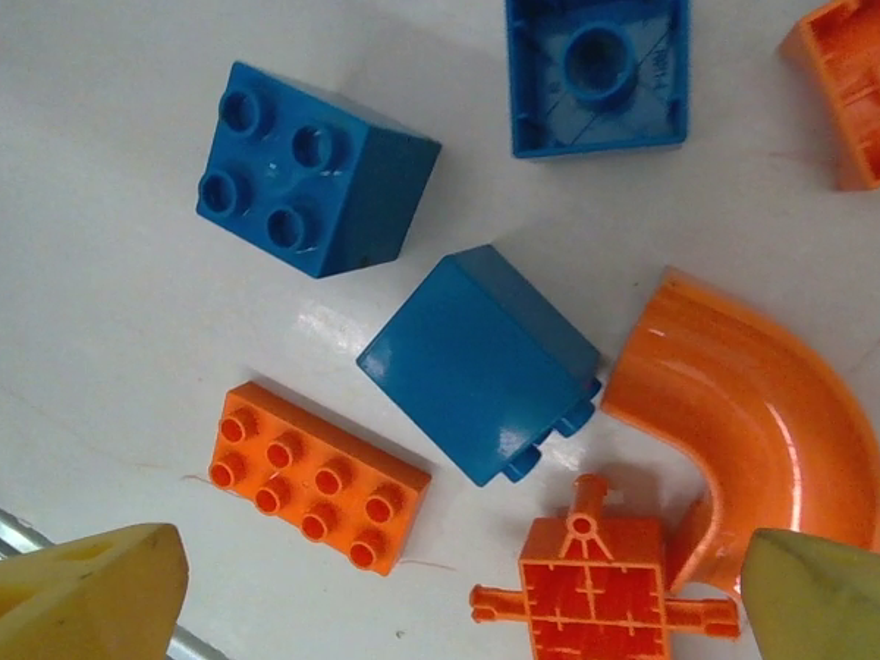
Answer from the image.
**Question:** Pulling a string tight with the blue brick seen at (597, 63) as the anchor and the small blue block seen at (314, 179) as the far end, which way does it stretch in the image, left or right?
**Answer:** left

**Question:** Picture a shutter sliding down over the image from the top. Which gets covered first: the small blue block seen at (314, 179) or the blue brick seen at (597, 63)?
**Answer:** the blue brick

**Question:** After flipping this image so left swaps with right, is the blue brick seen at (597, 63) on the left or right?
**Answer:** left

